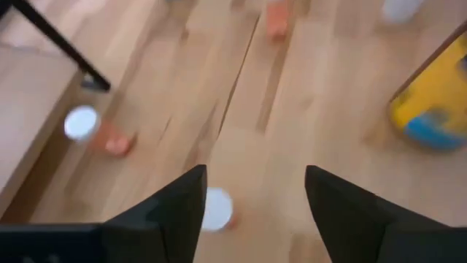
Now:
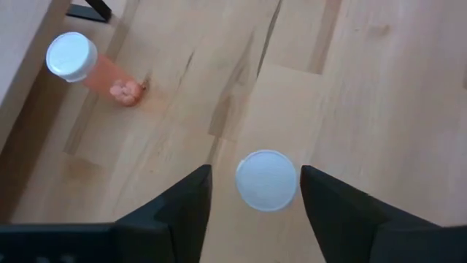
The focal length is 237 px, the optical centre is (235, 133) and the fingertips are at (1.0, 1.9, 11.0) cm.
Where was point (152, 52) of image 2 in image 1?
[140, 115]
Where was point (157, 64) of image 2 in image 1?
[144, 124]
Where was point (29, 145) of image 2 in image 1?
[32, 191]
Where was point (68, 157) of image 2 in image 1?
[65, 199]
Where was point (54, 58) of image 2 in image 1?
[69, 127]
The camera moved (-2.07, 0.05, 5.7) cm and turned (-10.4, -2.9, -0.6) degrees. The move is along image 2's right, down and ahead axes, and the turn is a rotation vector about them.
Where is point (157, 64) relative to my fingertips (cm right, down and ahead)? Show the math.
In image 1: (144, 124)
Lens distortion: small
Corrected for the turn = (144, 124) rotated by (10.4, 2.9, 0.6) degrees = (156, 80)
Shift in y = 80 - 64 = 16 px
Pixels from centre = 80 - 133 = -53 px
Depth = (focal length · move down - pixels from centre · move ahead) / shift = (237 · 0.05 - (-53) · 5.7) / 16 = (11.85 - (-302.1)) / 16 = 313.95 / 16 = 19.6 cm
Right of the camera = (x - centre x) · depth / focal length = (157 - 235) · 19.6 / 237 = -6.5 cm
Down from the camera = (y - centre y) · depth / focal length = (64 - 133) · 19.6 / 237 = -5.7 cm
Offset = (right, down, depth) - fingertips = (-6.5, -5.7, 19.6) - (1.0, 1.9, 11.0) = (-7.5, -7.6, 8.6) cm
Between the fingers? no
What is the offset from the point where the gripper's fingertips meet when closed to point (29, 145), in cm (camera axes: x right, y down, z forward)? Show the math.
In image 1: (32, 191)
Lens distortion: small
Corrected for the turn = (32, 191) rotated by (10.4, 2.9, 0.6) degrees = (56, 144)
Shift in x = 56 - 29 = 27 px
Pixels from centre = 56 - 235 = -179 px
Depth = (focal length · move right - pixels from centre · move ahead) / shift = (237 · (-2.07) - (-179) · 5.7) / 27 = (-490.59 - (-1020.3)) / 27 = 529.71 / 27 = 19.6 cm
Right of the camera ≈ -17.3 cm
Down from the camera ≈ 1.1 cm
Offset = (right, down, depth) - fingertips = (-17.3, 1.1, 19.6) - (1.0, 1.9, 11.0) = (-18.3, -0.8, 8.6) cm
Between the fingers? no
